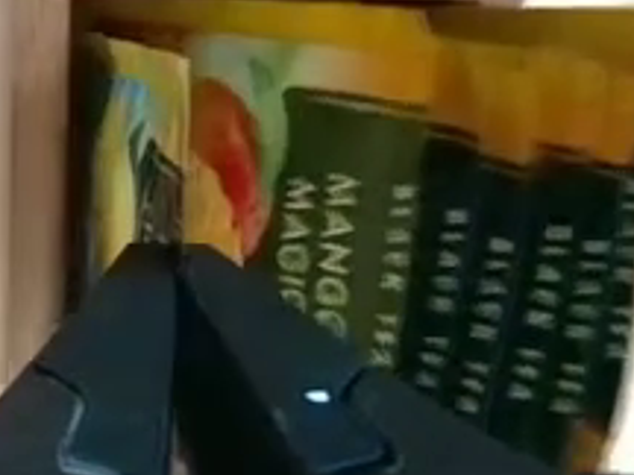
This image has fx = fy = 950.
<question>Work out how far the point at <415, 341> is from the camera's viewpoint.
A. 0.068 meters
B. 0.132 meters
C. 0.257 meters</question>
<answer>B.</answer>
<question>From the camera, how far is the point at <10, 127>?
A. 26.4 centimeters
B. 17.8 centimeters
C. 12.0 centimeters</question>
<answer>B.</answer>
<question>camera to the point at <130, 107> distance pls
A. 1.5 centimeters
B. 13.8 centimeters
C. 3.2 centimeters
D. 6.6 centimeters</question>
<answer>B.</answer>
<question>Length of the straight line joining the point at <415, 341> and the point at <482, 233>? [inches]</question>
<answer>0.6 inches.</answer>
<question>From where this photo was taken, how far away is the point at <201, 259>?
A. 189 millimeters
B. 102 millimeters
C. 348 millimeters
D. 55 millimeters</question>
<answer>B.</answer>
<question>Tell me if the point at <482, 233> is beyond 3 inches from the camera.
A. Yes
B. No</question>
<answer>A.</answer>
